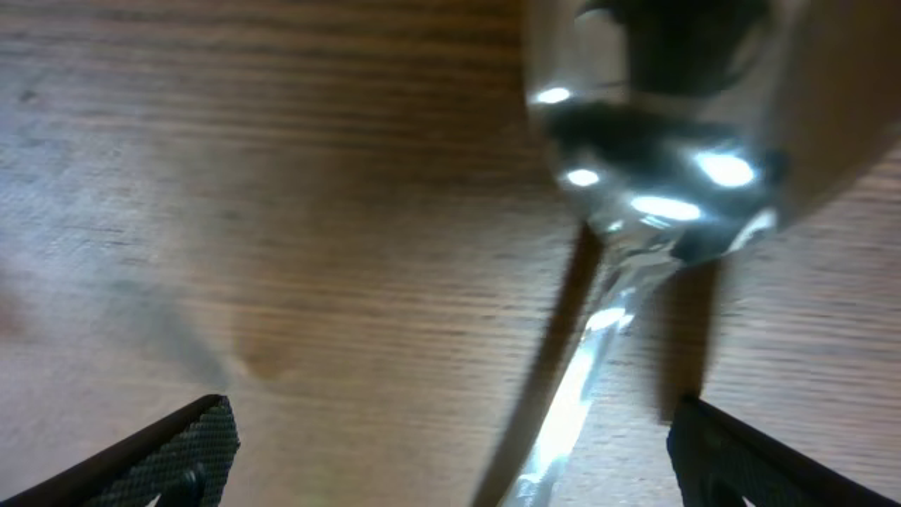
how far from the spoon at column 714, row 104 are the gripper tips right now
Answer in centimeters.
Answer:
7.4
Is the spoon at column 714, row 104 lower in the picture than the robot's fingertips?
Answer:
no
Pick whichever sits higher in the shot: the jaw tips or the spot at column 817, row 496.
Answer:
the jaw tips
